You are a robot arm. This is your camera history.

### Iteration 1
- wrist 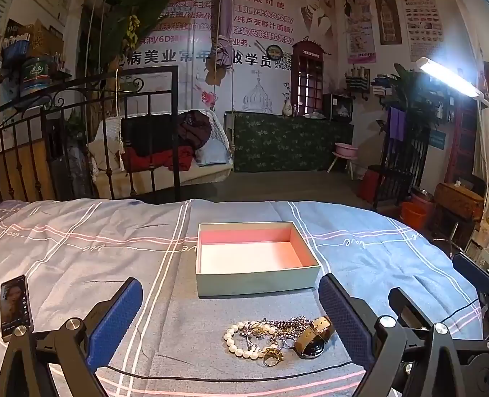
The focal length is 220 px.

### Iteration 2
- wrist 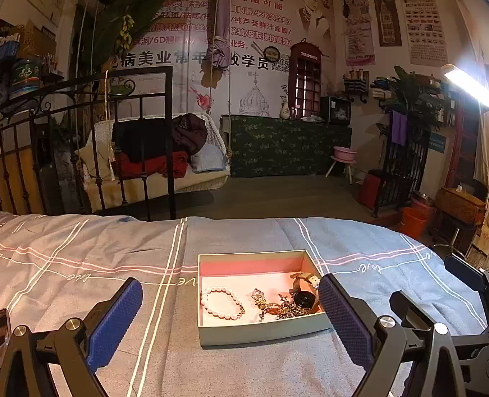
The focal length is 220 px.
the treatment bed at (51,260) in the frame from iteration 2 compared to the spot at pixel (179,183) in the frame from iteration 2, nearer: treatment bed at (51,260) in the frame from iteration 2
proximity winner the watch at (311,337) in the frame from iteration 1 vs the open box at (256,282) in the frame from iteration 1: watch
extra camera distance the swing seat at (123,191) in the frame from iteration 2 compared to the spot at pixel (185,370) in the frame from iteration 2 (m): 0.71
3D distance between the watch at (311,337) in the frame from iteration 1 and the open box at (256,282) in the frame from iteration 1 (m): 0.13
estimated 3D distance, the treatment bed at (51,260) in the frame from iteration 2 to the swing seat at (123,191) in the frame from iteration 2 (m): 0.60
